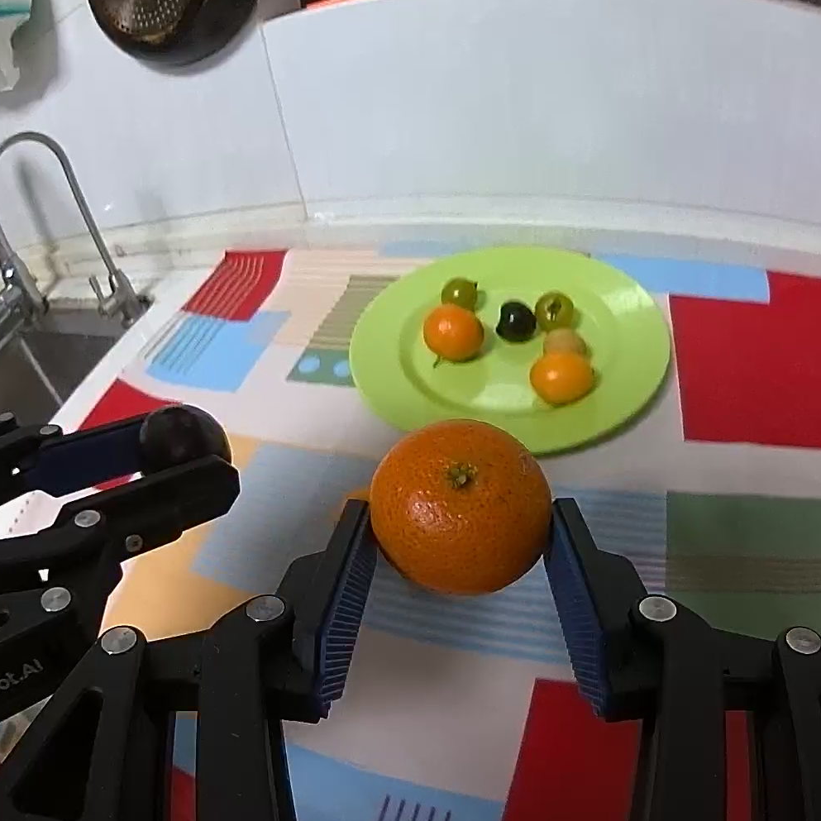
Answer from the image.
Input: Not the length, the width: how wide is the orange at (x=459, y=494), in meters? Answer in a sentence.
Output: The real-world width of the orange at (x=459, y=494) is close to 0.038 meters.
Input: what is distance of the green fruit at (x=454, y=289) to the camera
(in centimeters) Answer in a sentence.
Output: The green fruit at (x=454, y=289) appears at a camera distance of 37.5 centimeters.
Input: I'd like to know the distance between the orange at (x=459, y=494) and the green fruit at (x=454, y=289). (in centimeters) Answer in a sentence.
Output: The vector from the orange at (x=459, y=494) to the green fruit at (x=454, y=289) has a length of 29.1 centimeters.
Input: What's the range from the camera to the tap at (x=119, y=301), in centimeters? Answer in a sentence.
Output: The range from the camera to the tap at (x=119, y=301) is 47.1 centimeters.
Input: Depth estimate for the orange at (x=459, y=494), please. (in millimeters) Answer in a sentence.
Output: Relative to the camera, the orange at (x=459, y=494) sits at a depth of 97 millimeters.
